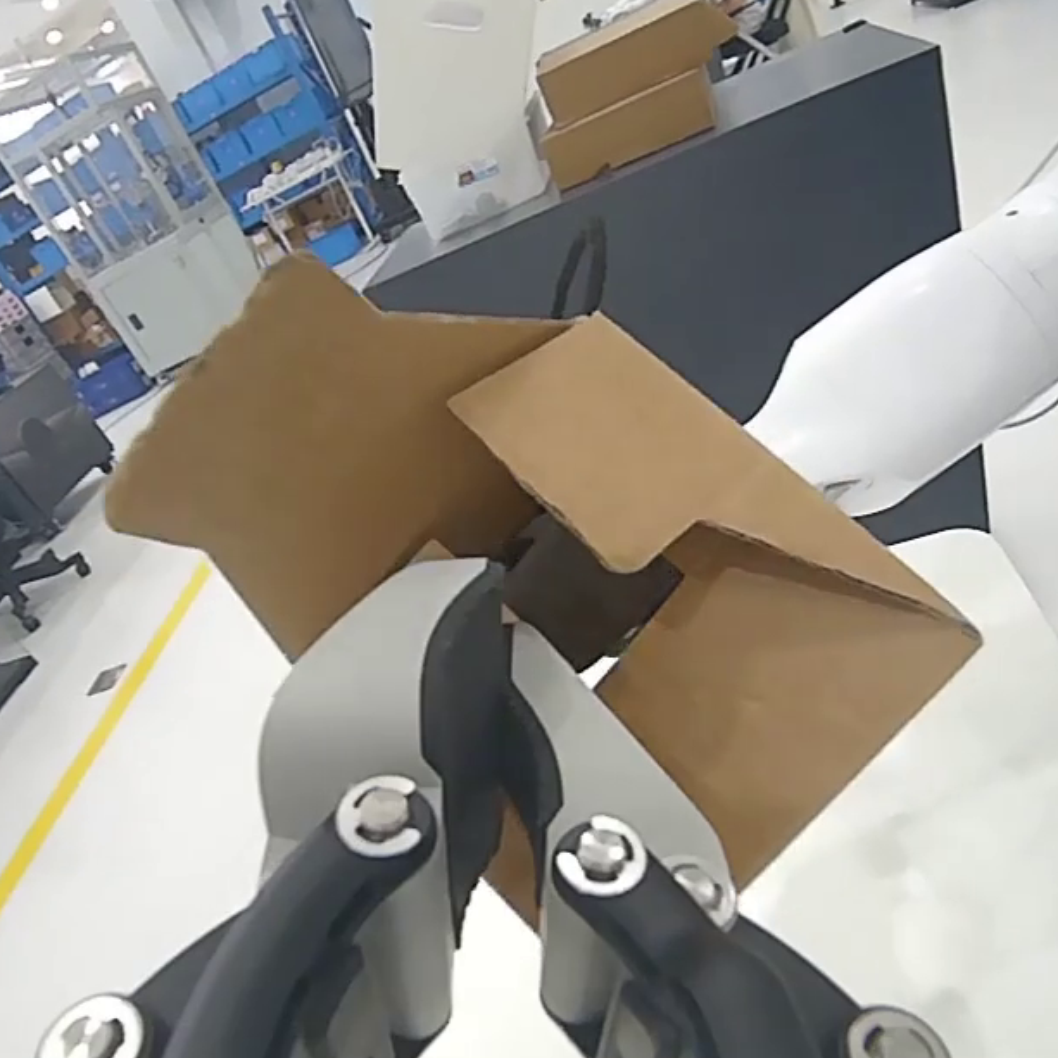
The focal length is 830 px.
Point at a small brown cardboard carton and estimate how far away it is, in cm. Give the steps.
Pixel: (668, 37)
Opposite edges: (544, 93), (726, 14)
Size in the image = sqrt((726 - 544)**2 + (93 - 14)**2) = 198 px
Actual size ~ 22.7 cm
Depth = focal length * actual size / size in the image = 830 * 22.7 / 198 = 95.2 cm
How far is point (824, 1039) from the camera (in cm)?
7.7
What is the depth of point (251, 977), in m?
0.074
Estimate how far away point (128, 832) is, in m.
1.966
